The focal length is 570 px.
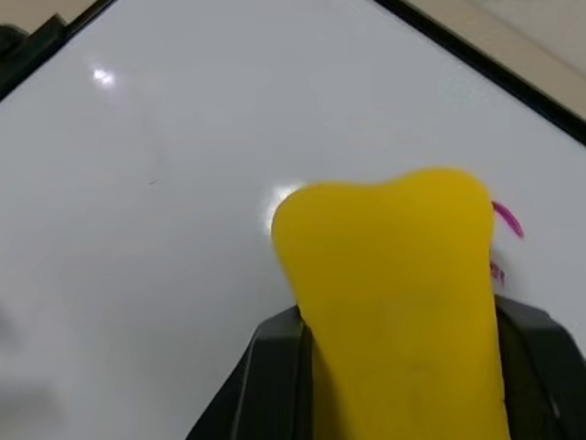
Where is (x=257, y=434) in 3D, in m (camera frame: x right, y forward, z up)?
(-0.004, 0.064, -0.025)

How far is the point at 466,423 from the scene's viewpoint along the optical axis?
0.076 meters

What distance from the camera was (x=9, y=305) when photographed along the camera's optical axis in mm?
130

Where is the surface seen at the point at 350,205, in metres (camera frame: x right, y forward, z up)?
(0.010, 0.094, 0.002)

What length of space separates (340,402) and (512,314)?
0.101 ft

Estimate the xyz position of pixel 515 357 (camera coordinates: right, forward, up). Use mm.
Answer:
(32, 79, -20)

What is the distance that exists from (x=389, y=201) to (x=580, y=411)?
44 mm

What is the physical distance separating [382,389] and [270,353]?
0.055ft

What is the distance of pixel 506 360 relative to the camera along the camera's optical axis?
8.1 cm

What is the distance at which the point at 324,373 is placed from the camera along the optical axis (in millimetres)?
82

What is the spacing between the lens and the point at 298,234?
0.094 meters

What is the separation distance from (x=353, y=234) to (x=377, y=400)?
0.027 meters

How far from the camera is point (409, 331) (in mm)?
83

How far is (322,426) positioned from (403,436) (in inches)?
0.46

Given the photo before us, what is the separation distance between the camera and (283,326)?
0.298 feet

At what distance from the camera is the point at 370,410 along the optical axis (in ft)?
0.257

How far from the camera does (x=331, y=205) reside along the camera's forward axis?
95mm
